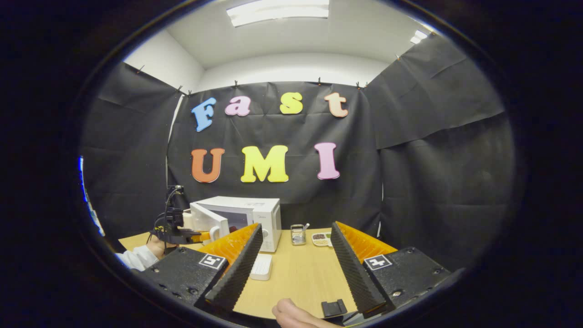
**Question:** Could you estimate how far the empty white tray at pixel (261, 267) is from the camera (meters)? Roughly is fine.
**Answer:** Depth: 0.39 meters.

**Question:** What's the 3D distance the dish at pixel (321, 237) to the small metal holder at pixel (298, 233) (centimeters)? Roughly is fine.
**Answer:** The distance is about 13 centimeters.

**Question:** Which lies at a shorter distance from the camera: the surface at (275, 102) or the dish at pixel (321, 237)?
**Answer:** I'd say the dish at pixel (321, 237).

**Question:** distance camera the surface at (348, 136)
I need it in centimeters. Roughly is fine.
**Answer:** Around 104 centimeters.

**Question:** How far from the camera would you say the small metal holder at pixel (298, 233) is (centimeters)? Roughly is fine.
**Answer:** 74 centimeters, roughly.

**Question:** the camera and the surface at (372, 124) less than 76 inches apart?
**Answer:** yes

